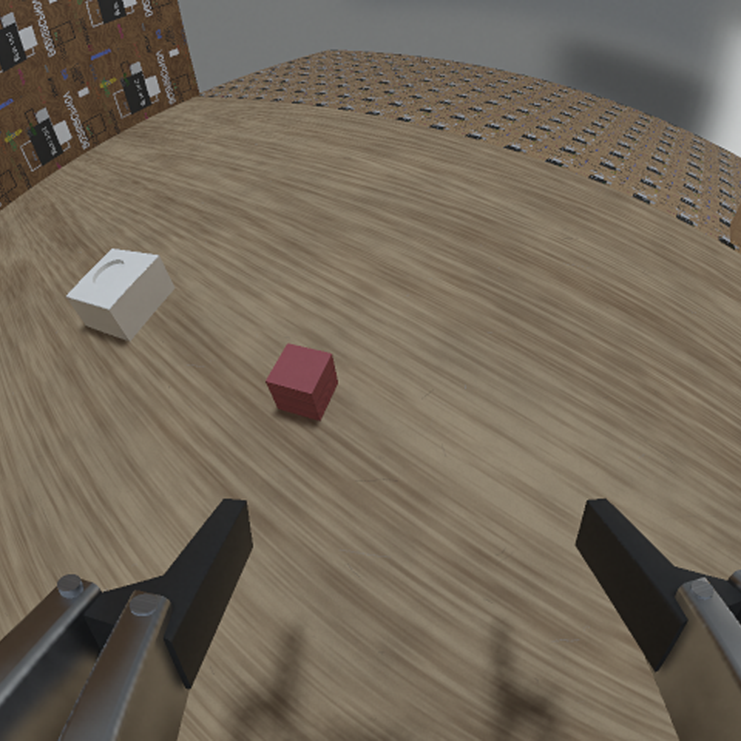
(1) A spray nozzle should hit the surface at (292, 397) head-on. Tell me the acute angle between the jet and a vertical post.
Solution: 89°.
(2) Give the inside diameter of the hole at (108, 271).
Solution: 3 centimeters.
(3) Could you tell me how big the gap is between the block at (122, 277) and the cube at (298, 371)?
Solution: 13 centimeters.
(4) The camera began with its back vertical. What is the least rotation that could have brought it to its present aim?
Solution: 53°.
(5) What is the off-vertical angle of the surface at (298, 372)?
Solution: 90°.
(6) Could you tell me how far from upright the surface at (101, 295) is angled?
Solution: 90°.
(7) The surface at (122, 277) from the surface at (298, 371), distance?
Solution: 16 centimeters.
